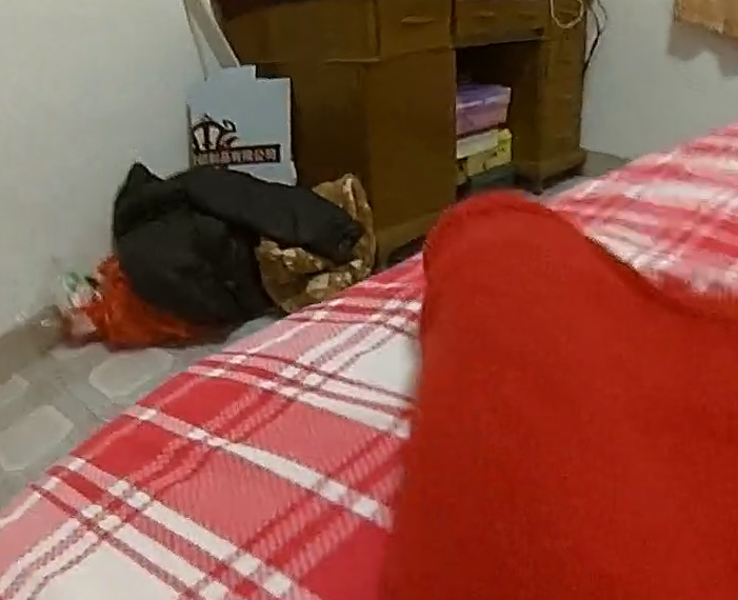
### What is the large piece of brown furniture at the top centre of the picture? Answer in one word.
Desk

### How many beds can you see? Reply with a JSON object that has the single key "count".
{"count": 1}

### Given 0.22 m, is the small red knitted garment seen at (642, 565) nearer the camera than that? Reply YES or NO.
YES.

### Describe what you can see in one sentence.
A red piece of fabric is close to the camera over a bed with a red-and-white plaid cover, with brown wooden furniture and a pile of bags and dark clothing on the tiled floor behind it.

